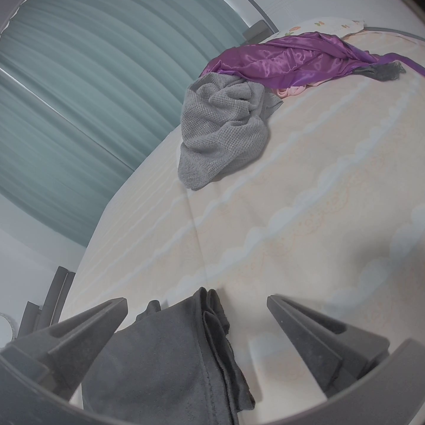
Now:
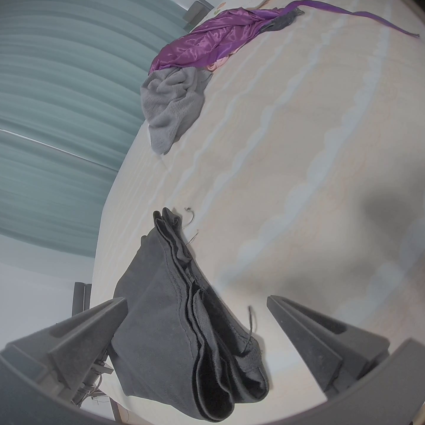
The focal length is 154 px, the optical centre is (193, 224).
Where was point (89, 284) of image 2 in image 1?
[72, 273]
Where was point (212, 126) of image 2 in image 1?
[289, 191]
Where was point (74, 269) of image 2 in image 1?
[62, 253]
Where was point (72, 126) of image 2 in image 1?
[101, 112]
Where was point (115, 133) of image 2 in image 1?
[142, 132]
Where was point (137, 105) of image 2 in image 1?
[172, 110]
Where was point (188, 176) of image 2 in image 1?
[230, 263]
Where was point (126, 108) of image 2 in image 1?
[160, 109]
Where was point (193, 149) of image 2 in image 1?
[247, 215]
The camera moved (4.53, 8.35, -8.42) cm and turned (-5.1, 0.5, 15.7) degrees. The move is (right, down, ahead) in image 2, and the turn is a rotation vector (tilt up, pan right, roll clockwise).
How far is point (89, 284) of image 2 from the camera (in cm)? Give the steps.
Match in image 1: (72, 273)
Lens distortion: too large to triangulate
Depth ~ 201.3 cm
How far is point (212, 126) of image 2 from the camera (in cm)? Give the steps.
Match in image 1: (289, 191)
Lens distortion: too large to triangulate
Depth ~ 20.6 cm
